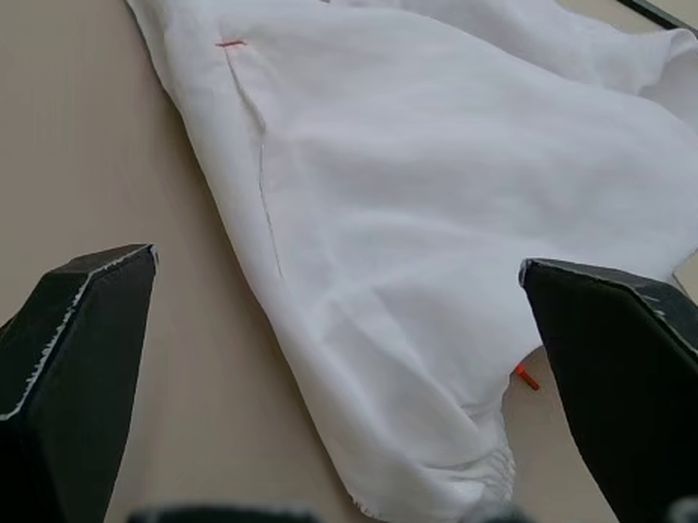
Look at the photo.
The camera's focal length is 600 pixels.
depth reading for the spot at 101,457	72 millimeters.
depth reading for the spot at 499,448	169 millimeters.
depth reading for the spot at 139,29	242 millimeters.
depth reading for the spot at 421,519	163 millimeters.
